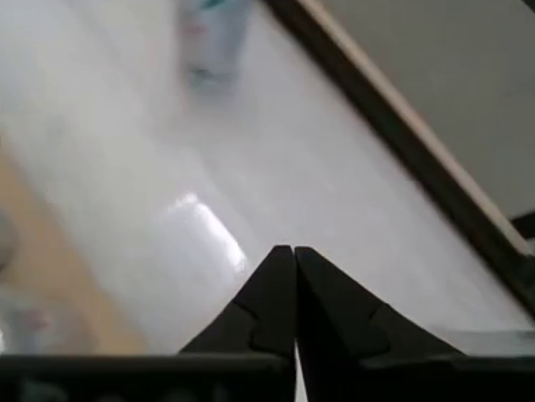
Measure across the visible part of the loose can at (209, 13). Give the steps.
True size ≈ 5.0 cm
Endpoints: (178, 13), (248, 13)
Size in the image = 248 - 178 = 70 px
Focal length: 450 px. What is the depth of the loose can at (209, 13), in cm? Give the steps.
Distance = focal length * true size / size in the image = 450 * 5.0 / 70 = 32.1 cm
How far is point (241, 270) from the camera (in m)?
0.362
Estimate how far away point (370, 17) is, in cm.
130.3
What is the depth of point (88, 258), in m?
0.351
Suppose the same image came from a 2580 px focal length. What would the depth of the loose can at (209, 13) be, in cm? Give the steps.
Distance = focal length * true size / size in the image = 2580 * 5.0 / 70 = 184.3 cm
